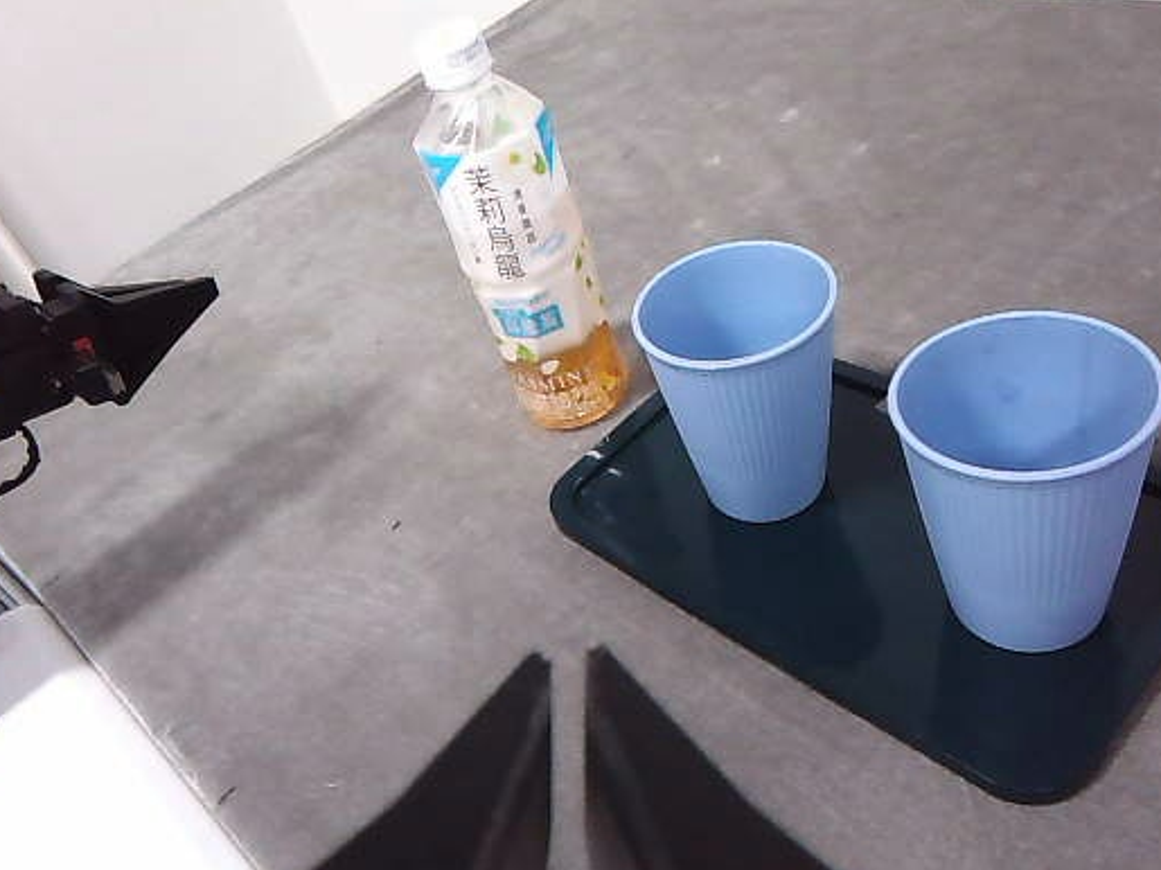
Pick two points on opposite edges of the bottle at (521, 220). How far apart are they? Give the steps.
Actual size ≈ 5.9 cm
Opposite edges: (453, 247), (573, 201)
Size in pixels = √((573 - 453)² + (247 - 201)²) = 129 px
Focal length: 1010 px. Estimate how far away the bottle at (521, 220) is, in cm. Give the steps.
Depth = focal length × actual size / size in pixels = 1010 × 5.9 / 129 = 46.2 cm
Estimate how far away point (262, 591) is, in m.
0.526
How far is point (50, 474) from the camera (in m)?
0.660
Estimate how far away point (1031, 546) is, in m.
0.332
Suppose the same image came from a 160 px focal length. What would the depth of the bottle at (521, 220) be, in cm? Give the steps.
Depth = focal length × actual size / size in pixels = 160 × 5.9 / 129 = 7.3 cm
